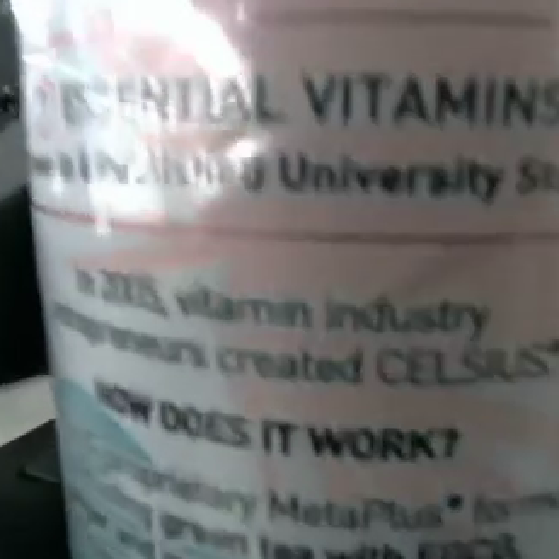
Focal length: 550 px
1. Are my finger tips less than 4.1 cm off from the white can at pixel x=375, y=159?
No
